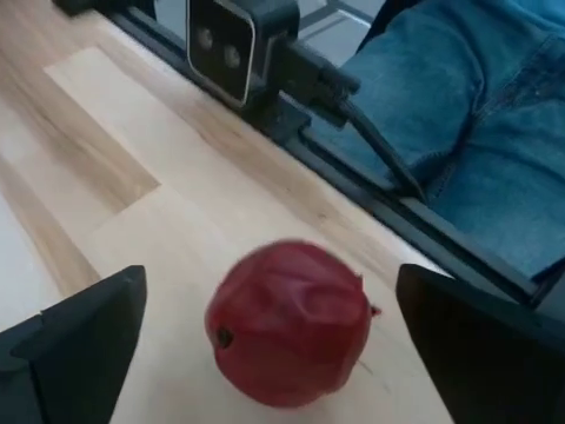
> The red fruit width? I need it in millimetres. Roughly is fine.
42 mm
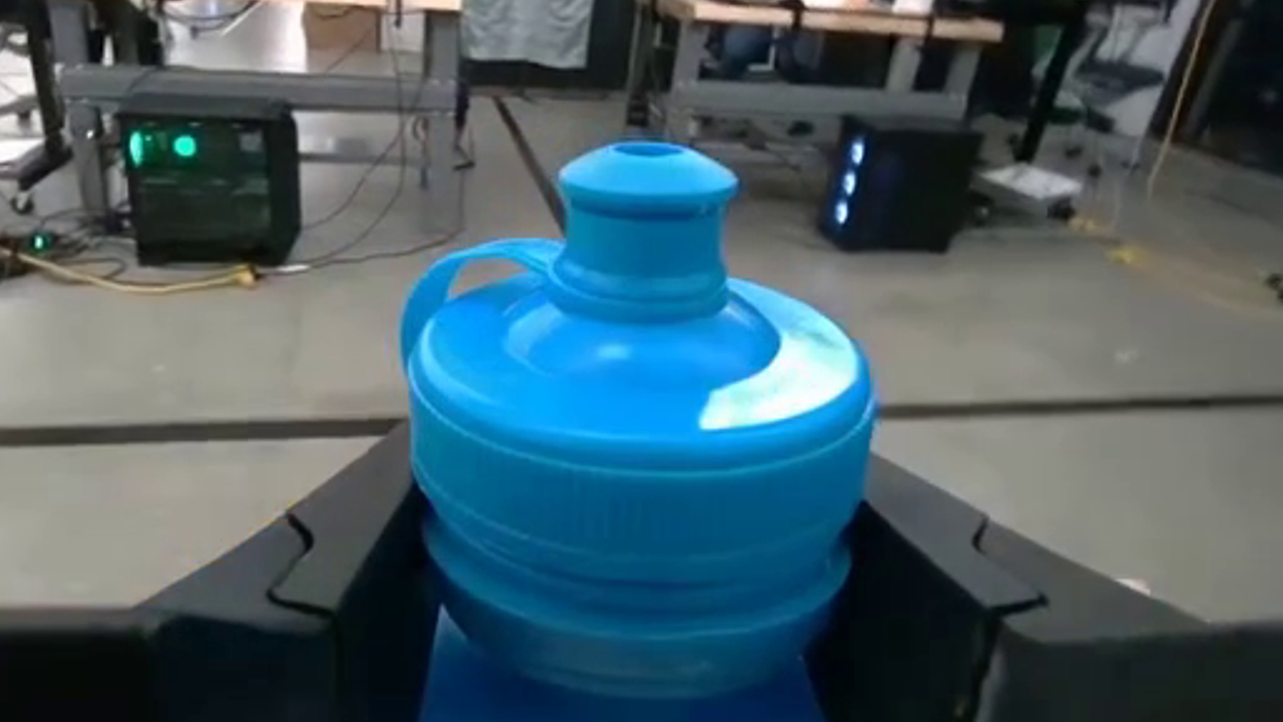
> The cap width? I need it in millimetres. Roughly is fine.
43 mm
